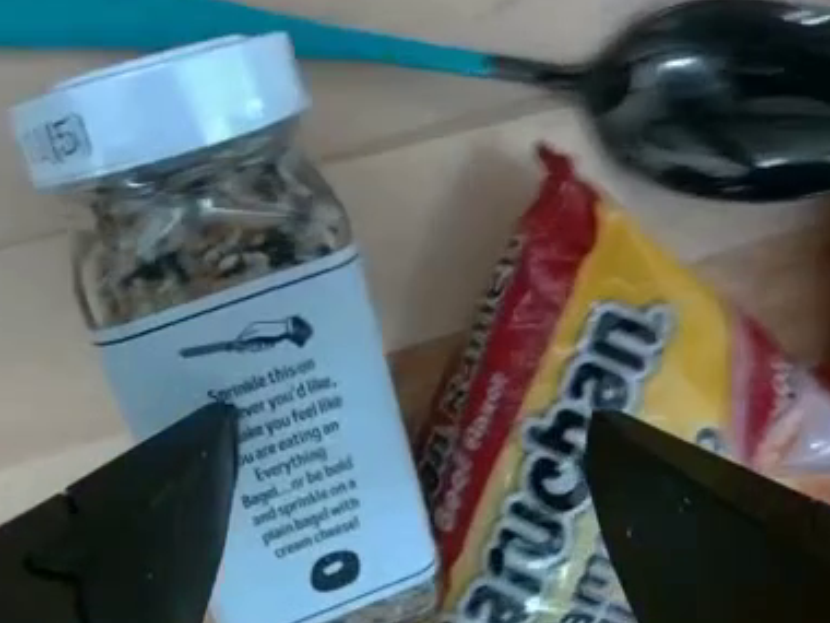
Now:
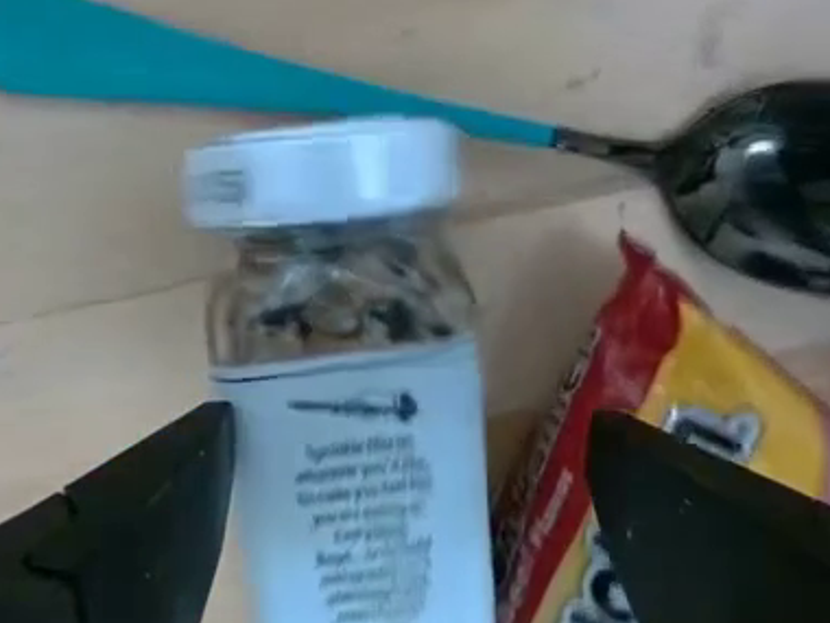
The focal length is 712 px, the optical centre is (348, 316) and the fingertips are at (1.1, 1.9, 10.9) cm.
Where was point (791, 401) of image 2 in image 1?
[701, 294]
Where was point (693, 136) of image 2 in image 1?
[614, 55]
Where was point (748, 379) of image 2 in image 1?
[662, 274]
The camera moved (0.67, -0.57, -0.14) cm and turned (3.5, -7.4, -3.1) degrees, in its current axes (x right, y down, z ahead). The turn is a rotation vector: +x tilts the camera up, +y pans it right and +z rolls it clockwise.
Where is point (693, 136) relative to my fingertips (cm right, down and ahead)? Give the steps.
Same point in image 1: (614, 55)
Lens distortion: small
Without the rotation = (614, 55) rotated by (-3.5, 7.4, 3.1) degrees = (731, 107)
Disparity in x = 731 - 693 = 38 px
Pixels from centre = 731 - 348 = 383 px
Depth = (focal length · move right - pixels from centre · move ahead) / disparity = (712 · 0.67 - 383 · (-0.14)) / 38 = (477.04 - (-53.62)) / 38 = 530.66 / 38 = 14.0 cm
Right of the camera = (x - centre x) · depth / focal length = (693 - 348) · 14.0 / 712 = 6.8 cm
Down from the camera = (y - centre y) · depth / focal length = (136 - 316) · 14.0 / 712 = -3.5 cm
From the fingertips = (right, down, depth) - fingertips = (6.8, -3.5, 14.0) - (1.1, 1.9, 10.9) = (5.7, -5.4, 3.1) cm
Would closing now pinch that exact spot? no
